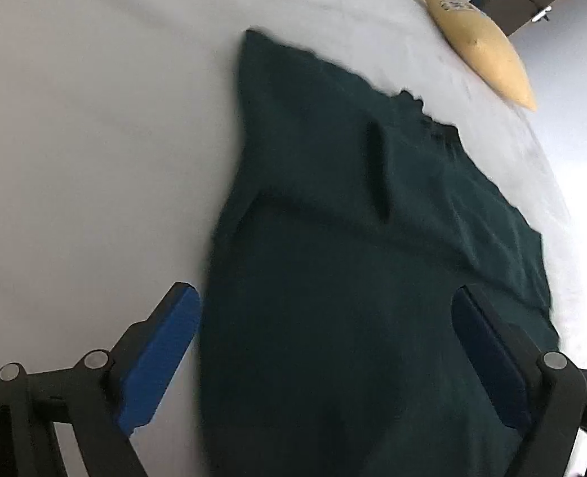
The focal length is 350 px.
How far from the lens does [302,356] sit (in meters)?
0.201

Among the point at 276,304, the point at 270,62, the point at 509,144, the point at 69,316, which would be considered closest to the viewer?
the point at 69,316

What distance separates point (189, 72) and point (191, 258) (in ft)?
0.486

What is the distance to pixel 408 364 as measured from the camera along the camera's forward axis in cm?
24.1

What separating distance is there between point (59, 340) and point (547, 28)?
296.2cm

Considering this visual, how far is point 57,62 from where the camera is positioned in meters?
0.174

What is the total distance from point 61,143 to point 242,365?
16.1cm

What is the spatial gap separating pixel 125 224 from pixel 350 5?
0.558 m

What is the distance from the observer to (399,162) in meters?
0.317

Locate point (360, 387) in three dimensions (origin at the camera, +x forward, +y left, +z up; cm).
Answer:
(21.4, -4.2, -10.1)

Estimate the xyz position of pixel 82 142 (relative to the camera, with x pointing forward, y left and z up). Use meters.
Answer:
(0.172, 0.126, 0.051)

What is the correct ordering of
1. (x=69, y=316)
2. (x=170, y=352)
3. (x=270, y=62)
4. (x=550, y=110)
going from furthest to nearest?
(x=550, y=110), (x=270, y=62), (x=69, y=316), (x=170, y=352)

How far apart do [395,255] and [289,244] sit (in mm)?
97

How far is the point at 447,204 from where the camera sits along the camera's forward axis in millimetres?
332

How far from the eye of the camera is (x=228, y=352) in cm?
17.8

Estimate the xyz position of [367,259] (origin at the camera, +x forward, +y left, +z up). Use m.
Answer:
(0.254, -0.054, -0.016)

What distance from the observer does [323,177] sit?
0.263 m

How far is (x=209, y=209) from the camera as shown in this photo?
209 mm

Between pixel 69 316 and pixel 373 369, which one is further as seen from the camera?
pixel 373 369

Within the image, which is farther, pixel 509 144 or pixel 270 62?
pixel 509 144

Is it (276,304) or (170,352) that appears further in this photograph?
(276,304)

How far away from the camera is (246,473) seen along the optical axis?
15.4 centimetres

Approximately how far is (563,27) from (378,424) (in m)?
2.824
